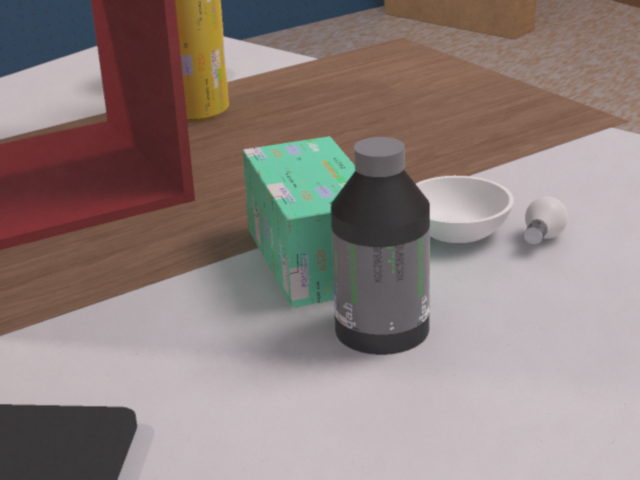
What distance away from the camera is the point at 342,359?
0.687 meters

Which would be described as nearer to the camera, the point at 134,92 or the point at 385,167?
the point at 385,167

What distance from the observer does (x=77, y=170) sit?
93.9 centimetres

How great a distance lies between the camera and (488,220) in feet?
2.581

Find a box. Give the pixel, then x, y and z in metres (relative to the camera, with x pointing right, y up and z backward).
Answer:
(296,212), at (-0.015, 0.018, -0.719)

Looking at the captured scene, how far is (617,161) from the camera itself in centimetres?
93.5

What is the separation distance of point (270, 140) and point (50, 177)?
0.653 feet

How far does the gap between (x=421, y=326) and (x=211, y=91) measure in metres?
0.427

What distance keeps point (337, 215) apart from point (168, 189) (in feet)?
0.888

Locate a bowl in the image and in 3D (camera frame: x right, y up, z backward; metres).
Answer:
(465, 206), at (0.111, 0.026, -0.851)

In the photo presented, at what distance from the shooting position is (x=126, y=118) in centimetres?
98.1

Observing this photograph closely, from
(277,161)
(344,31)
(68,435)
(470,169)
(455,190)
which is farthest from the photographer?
(344,31)

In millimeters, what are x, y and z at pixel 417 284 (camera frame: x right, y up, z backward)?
(59, -27, -676)

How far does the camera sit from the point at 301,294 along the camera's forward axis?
73.9 centimetres

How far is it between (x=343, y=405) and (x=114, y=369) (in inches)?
5.81

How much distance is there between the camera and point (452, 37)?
404.1 centimetres

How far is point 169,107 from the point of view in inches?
34.18

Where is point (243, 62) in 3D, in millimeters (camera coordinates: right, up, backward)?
(-83, 192, -1205)

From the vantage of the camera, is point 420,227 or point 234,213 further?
point 234,213
